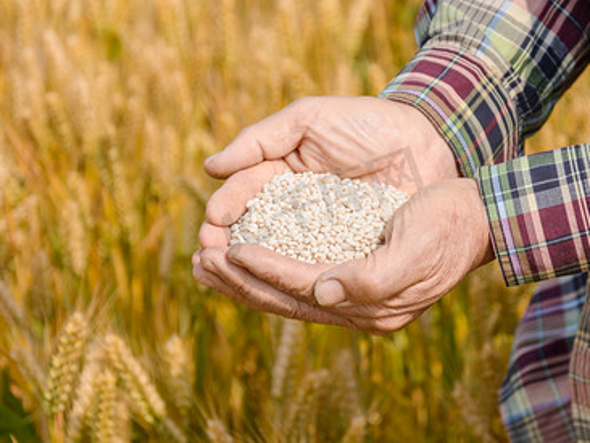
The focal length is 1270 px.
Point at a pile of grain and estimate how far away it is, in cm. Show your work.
Position in the image: (318, 216)
Edges: (231, 227), (408, 197)
Size in the image = √((408 - 231)² + (227 - 197)²) = 180 px
Physical size ≈ 10.6 cm
Depth = focal length × physical size / size in the image = 1270 × 10.6 / 180 = 74.8 cm
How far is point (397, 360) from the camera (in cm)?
90.3
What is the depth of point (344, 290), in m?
0.64
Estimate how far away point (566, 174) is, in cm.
63.4
